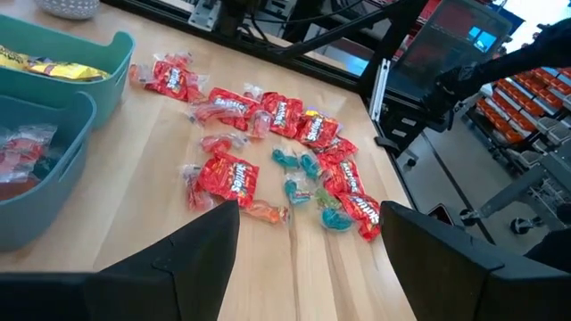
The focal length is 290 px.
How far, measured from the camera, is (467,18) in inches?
80.02

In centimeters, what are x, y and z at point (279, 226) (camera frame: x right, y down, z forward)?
(-1.0, 7.8, 35.2)

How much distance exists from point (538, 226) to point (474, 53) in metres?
1.50

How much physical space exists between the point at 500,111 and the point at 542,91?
0.40 meters

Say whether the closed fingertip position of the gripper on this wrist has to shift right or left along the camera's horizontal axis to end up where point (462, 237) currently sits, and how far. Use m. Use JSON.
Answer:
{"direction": "right", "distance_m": 0.035}

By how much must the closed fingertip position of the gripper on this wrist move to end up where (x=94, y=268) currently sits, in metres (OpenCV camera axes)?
(-0.174, 0.071, 0.133)

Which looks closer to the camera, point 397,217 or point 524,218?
point 397,217

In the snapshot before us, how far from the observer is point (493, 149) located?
3157mm

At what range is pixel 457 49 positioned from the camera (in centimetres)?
209.9

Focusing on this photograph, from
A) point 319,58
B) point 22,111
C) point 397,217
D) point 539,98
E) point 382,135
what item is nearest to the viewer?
point 397,217

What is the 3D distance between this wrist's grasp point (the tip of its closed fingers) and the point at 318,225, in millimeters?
277

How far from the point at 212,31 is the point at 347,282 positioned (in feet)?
1.88

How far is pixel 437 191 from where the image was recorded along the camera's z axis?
7.010ft

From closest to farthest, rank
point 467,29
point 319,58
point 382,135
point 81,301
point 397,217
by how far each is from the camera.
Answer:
point 81,301 < point 397,217 < point 382,135 < point 319,58 < point 467,29

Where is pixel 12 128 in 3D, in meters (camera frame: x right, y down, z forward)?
(-0.270, -0.033, 0.280)

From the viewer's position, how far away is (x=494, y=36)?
2108mm

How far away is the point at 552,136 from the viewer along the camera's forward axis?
2.80 m

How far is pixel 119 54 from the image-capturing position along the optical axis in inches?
14.89

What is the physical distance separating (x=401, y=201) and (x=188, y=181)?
34.8cm

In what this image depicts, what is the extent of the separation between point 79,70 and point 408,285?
1.378 feet

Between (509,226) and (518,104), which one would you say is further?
(518,104)

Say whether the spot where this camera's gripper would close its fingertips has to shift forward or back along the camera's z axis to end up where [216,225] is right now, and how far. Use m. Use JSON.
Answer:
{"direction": "back", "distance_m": 0.028}

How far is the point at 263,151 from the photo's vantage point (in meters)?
0.44

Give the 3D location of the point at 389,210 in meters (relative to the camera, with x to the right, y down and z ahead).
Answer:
(0.034, 0.016, 0.097)

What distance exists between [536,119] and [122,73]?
3.84 meters

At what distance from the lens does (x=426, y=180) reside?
7.129ft

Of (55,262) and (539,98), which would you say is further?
(539,98)
